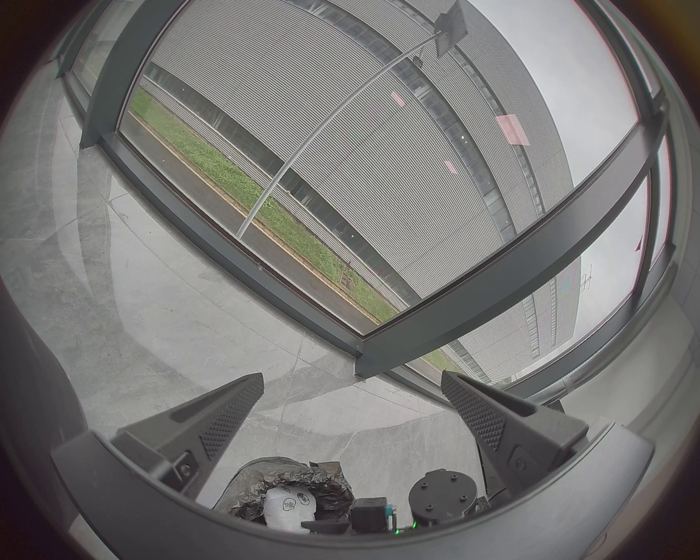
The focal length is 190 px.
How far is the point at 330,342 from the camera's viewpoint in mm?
661

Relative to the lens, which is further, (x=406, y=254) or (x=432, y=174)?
(x=406, y=254)

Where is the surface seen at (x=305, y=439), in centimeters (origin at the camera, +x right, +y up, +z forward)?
(-11.4, -40.9, 39.3)

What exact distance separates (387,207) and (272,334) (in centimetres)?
50.5

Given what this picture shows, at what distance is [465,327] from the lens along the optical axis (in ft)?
1.640

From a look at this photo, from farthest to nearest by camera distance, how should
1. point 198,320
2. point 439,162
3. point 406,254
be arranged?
1. point 406,254
2. point 439,162
3. point 198,320

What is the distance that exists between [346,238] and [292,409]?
20.40 inches

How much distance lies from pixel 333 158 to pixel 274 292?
0.428 metres

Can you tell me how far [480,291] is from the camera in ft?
1.672

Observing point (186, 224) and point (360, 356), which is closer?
point (186, 224)

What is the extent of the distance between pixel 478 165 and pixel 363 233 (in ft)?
1.456

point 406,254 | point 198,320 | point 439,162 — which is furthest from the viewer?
point 406,254

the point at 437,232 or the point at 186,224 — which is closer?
the point at 186,224

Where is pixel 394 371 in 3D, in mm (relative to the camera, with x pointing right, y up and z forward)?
(200, -403, 781)

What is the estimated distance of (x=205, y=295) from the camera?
1.358 feet

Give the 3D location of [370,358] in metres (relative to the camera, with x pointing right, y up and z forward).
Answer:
(0.074, -0.280, 0.657)

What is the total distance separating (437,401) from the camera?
3.267 feet

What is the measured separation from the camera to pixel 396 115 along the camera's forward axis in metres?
0.407

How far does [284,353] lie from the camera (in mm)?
506

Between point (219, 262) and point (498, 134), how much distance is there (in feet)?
3.135

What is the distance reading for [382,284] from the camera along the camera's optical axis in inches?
26.16

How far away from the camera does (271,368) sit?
452mm

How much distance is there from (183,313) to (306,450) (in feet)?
1.489
